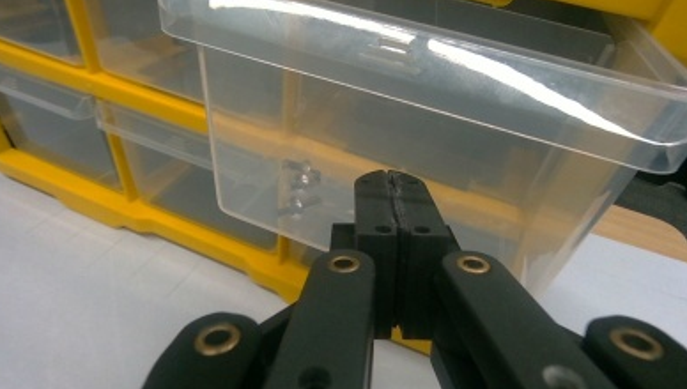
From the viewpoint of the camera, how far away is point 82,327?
22.8 centimetres

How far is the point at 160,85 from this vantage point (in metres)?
0.20

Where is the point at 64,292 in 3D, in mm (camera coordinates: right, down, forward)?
(-175, 62, 244)

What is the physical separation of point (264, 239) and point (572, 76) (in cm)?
20.4

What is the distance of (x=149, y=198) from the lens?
26.8 cm

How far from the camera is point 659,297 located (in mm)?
297

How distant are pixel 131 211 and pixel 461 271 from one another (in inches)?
10.25

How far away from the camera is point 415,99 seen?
0.275 feet

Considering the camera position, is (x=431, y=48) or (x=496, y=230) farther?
(x=496, y=230)

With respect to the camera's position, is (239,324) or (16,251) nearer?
(239,324)

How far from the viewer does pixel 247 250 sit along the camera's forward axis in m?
0.25

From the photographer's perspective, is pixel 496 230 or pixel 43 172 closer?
pixel 496 230

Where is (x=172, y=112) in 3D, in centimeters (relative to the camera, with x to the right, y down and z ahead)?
(-8.8, -4.2, 20.0)

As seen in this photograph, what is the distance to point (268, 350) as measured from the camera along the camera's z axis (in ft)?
0.20

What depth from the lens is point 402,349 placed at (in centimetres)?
24.0

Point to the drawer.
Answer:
(406, 126)

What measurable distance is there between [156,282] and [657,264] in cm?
40.5
